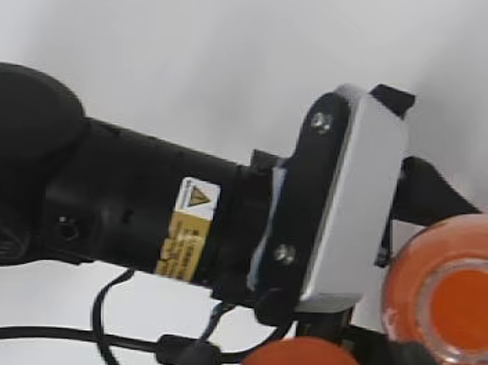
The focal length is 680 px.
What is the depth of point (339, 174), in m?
0.217
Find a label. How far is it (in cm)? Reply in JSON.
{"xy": [198, 197], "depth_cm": 27.0}
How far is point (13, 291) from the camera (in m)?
0.486
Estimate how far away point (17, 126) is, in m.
0.247
